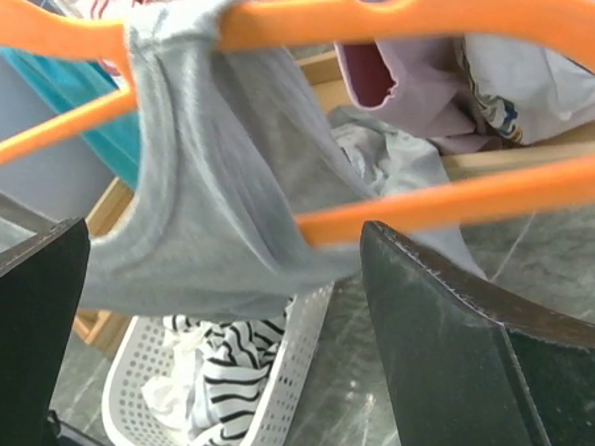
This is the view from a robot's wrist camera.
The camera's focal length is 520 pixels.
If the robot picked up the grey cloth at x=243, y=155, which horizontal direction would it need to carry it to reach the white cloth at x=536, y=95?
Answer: right
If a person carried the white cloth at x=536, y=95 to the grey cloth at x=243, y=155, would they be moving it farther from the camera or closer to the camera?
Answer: closer
